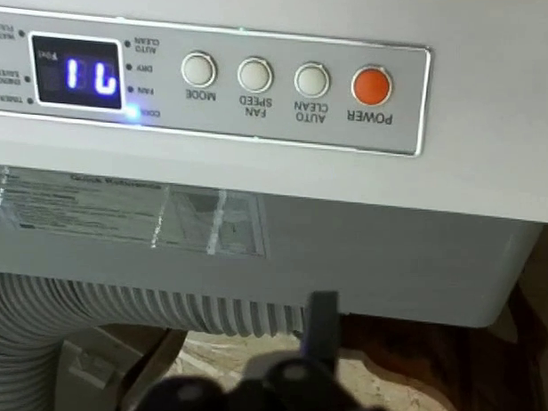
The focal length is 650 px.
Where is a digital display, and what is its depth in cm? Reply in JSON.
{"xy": [76, 60], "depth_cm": 29.4}
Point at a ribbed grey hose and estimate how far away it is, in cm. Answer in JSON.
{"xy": [16, 311], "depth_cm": 69.1}
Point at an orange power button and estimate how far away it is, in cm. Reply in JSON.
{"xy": [372, 83], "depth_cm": 28.7}
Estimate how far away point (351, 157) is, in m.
0.30
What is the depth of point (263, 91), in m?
0.29
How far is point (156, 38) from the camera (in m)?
0.29
